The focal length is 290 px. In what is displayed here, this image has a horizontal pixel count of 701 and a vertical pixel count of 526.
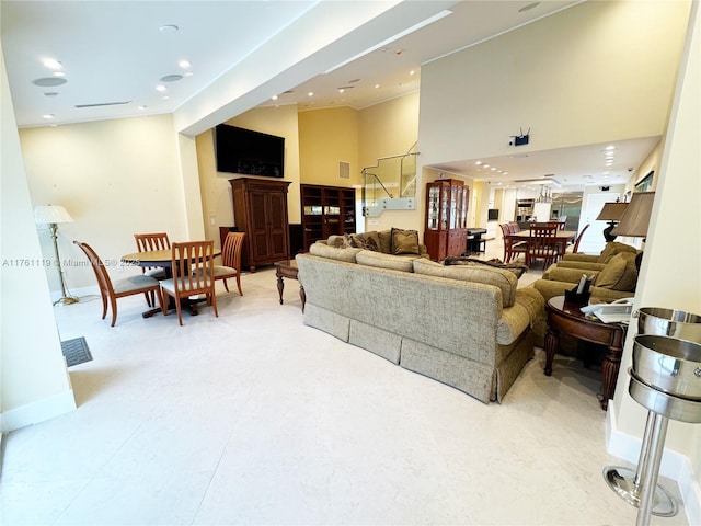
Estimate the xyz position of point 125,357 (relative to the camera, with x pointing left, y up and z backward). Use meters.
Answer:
(2.17, -0.91, -2.75)

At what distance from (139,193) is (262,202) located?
2.12 m

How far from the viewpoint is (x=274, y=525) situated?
1.26m

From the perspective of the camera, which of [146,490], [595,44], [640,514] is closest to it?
[640,514]

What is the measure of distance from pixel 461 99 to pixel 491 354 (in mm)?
5628

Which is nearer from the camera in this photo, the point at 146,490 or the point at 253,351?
the point at 146,490

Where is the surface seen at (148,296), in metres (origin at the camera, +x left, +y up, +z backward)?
(2.98, -0.49, -4.21)

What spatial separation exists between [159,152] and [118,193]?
0.98 metres

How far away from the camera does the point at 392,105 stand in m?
9.01

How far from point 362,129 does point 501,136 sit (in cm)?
545

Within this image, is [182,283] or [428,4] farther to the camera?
[182,283]

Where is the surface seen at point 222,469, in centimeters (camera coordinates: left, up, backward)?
(69, -111, -154)

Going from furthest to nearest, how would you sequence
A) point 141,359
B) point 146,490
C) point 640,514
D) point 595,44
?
point 595,44 > point 141,359 > point 146,490 > point 640,514

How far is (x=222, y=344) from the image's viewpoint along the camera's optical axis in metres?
3.00

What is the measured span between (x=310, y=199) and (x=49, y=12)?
6.29m

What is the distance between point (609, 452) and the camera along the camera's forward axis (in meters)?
1.61

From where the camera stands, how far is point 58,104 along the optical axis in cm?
364

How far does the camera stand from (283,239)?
21.6ft

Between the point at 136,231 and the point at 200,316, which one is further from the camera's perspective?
the point at 136,231

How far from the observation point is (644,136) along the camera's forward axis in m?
4.11

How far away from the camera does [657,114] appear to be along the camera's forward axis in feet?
13.1

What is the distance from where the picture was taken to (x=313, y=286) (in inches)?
125

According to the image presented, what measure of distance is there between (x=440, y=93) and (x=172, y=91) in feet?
16.4
